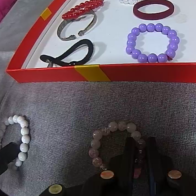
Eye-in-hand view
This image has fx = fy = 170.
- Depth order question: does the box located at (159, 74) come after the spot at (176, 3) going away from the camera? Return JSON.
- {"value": false}
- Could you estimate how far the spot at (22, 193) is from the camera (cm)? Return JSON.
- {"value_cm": 14.0}
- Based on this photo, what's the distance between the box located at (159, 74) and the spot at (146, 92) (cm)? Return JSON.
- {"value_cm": 2.0}
